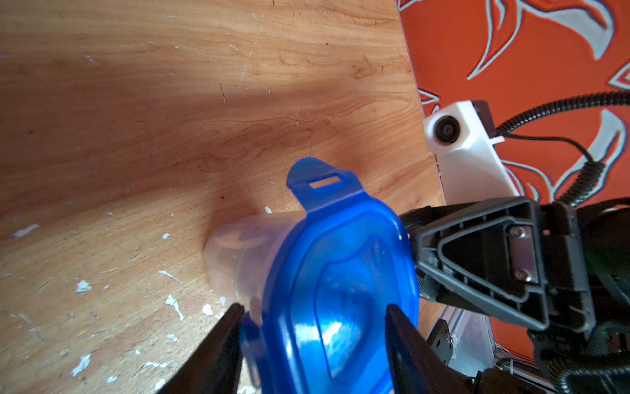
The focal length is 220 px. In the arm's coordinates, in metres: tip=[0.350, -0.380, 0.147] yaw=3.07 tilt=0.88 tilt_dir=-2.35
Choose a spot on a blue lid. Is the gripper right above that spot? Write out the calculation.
Blue lid: pixel (325, 309)
Where the gripper would land: (318, 315)
Gap right in the image ≈ -0.002 m
Gap up in the image ≈ 0.004 m
Image right, in the arm's axes = (cos(yaw), sin(yaw)) = (cos(3.07), sin(3.07)) = (-0.997, 0.072)
Image up, in the arm's axes = (-sin(yaw), cos(yaw)) = (-0.072, -0.997)
Move = gap right * image right + gap up * image up = -0.002 * (-0.997, 0.072) + 0.004 * (-0.072, -0.997) = (0.002, -0.004) m
Goal = tip + move = (0.350, -0.380) + (0.002, -0.004) = (0.352, -0.384) m
Distance to move = sqrt(0.002^2 + (-0.004)^2) = 0.004 m
Lined up (within 0.02 m)? 0.004 < 0.02, so yes
